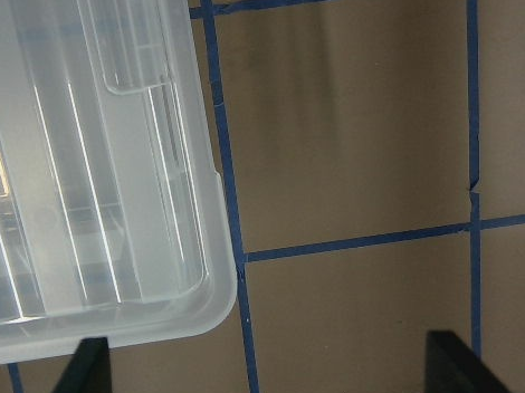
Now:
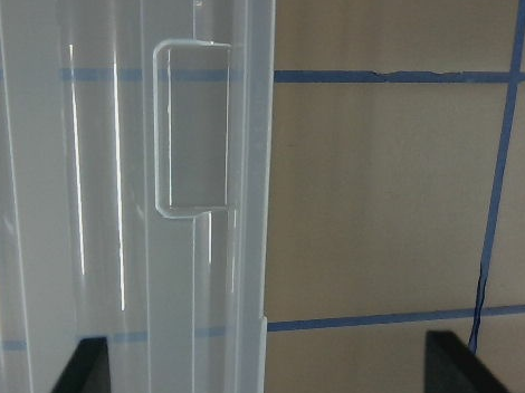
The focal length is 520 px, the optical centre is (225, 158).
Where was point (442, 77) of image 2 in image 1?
out of view
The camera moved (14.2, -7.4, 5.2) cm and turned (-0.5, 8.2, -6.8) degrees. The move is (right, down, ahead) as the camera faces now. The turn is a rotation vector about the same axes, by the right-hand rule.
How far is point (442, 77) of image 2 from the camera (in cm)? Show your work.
In image 1: out of view, so can't triangulate
Estimated depth ≈ 45.9 cm
